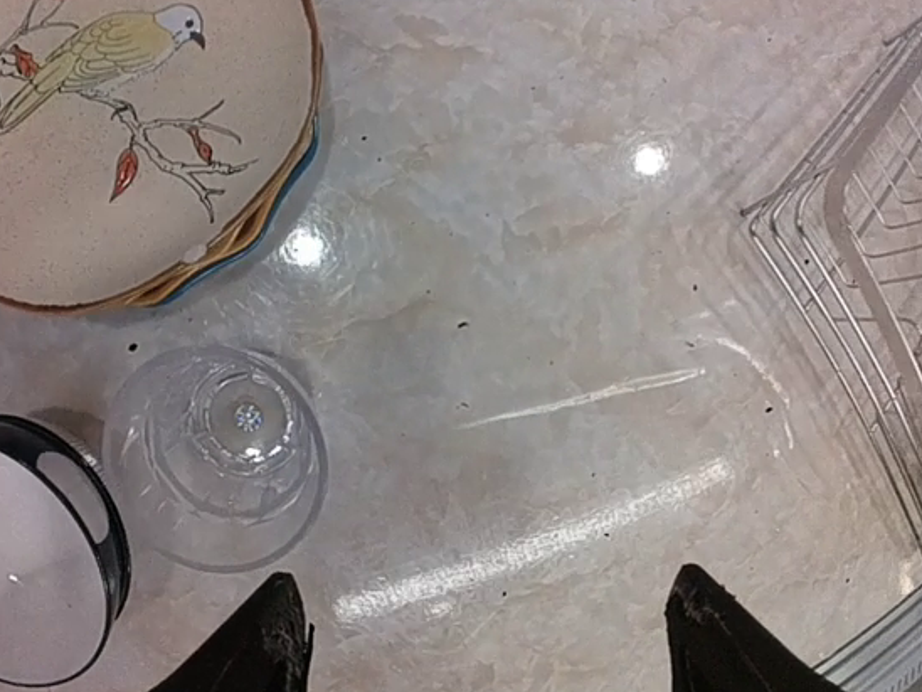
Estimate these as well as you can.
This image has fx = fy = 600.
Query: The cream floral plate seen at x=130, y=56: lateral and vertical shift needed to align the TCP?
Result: 149 mm left; 91 mm up.
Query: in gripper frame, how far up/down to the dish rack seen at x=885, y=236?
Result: 28 mm down.
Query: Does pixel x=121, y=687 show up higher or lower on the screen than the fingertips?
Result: Lower.
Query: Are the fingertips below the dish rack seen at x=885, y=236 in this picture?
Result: Yes.
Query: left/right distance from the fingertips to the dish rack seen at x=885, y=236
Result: 301 mm right.
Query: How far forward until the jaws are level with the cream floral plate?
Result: About 173 mm.
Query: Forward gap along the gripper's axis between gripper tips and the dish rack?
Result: About 287 mm.
